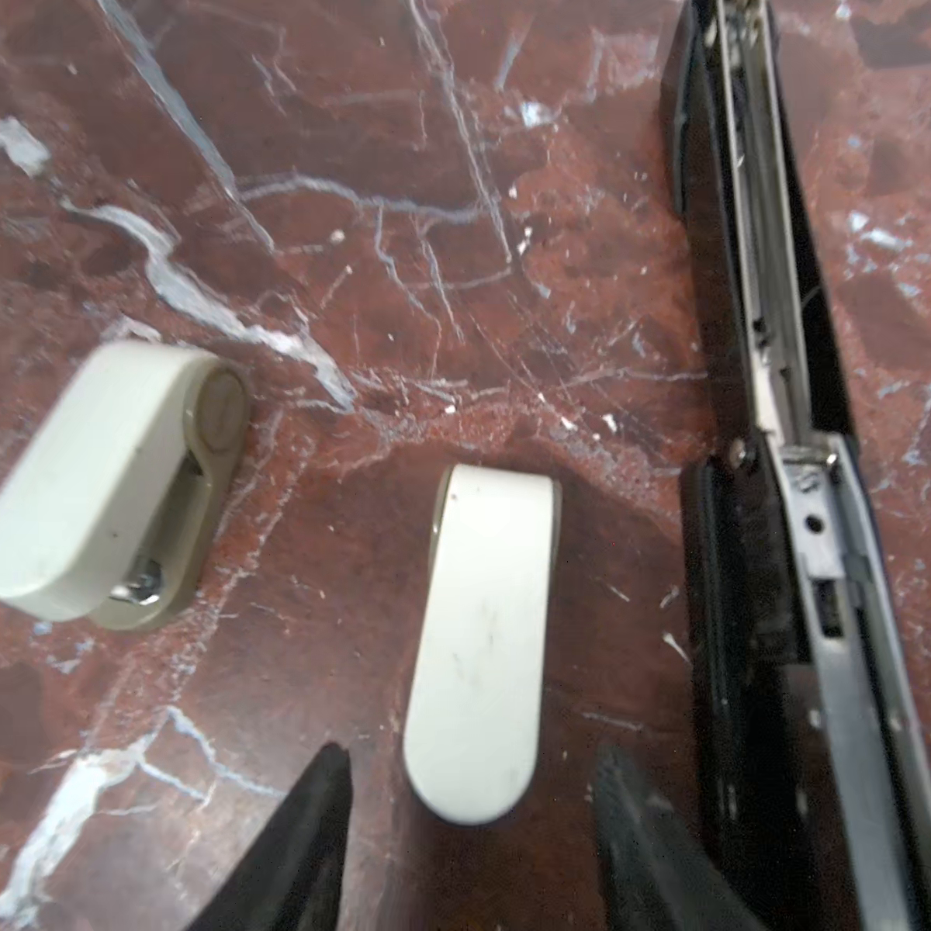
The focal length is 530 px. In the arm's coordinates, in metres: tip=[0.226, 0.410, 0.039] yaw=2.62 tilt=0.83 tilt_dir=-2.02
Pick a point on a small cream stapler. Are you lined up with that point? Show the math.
Small cream stapler: at (102, 482)
Where the gripper would land if lowered straight down: (459, 769)
Offset right in the picture ≈ -0.071 m
Offset up in the picture ≈ 0.050 m
Picture right, in the arm's axes = (cos(yaw), sin(yaw)) = (cos(2.62), sin(2.62)) = (-0.867, 0.498)
Picture up, in the arm's axes = (-sin(yaw), cos(yaw)) = (-0.498, -0.867)
Move = offset right × picture right + offset up × picture up = -0.071 × (-0.867, 0.498) + 0.050 × (-0.498, -0.867) = (0.037, -0.079) m
Goal = tip + move = (0.226, 0.410) + (0.037, -0.079) = (0.263, 0.331) m
Distance to move = √(0.037² + (-0.079)²) = 0.087 m
Lined up (within 0.02 m)? 0.087 ≥ 0.02, so no
